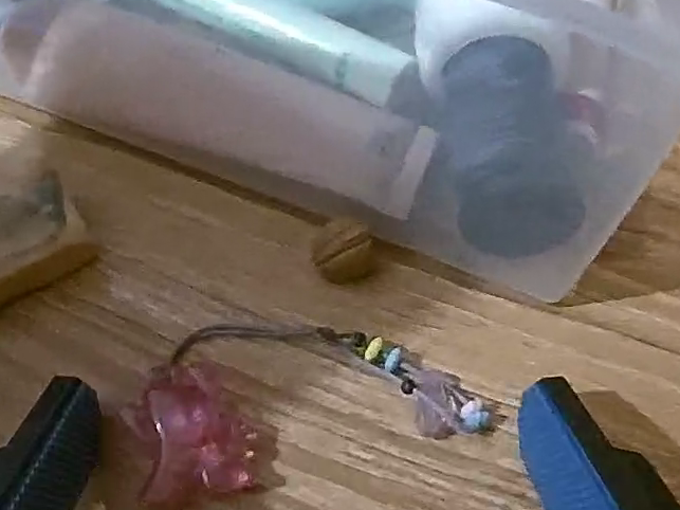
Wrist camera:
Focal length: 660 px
Does the small wooden-based block @ <8, 239> have to shift right or left so it's in the horizontal middle of the photo?

right

The small wooden disc stays where it is. Does the small wooden-based block @ <8, 239> need to be moved left or right to reach it?

right

Is the small wooden disc narrow enough for the robot's fingers, which open to 30 mm? Yes or no?

yes

